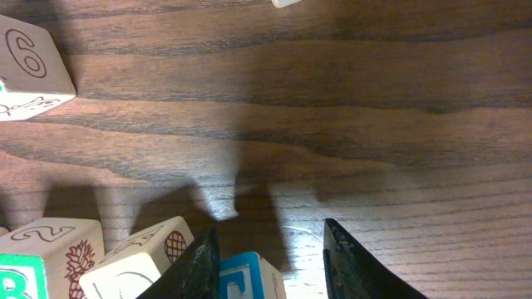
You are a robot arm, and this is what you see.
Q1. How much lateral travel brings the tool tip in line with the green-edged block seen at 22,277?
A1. left by 3.3 in

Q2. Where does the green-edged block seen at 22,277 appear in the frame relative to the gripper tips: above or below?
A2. below

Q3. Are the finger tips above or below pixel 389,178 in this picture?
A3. below

